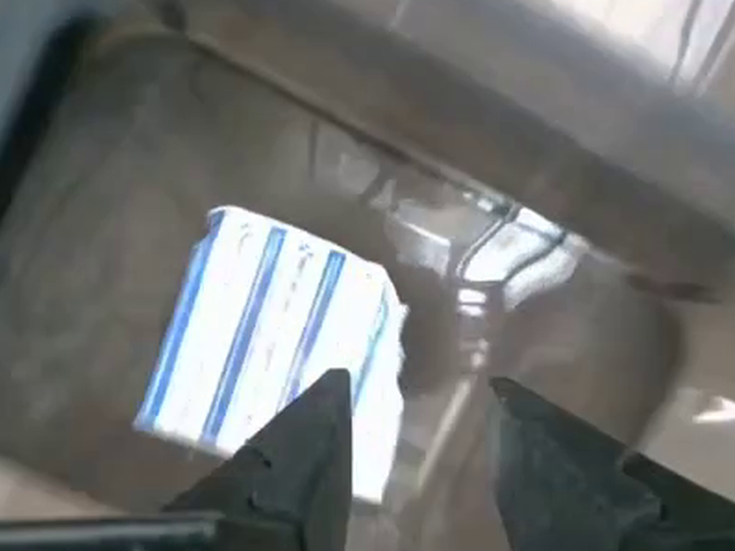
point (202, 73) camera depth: 14.8 centimetres.
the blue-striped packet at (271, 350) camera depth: 14.8 centimetres.
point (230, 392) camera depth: 15.0 centimetres.
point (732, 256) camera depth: 16.2 centimetres.
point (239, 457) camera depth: 7.2 centimetres.
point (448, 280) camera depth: 15.6 centimetres.
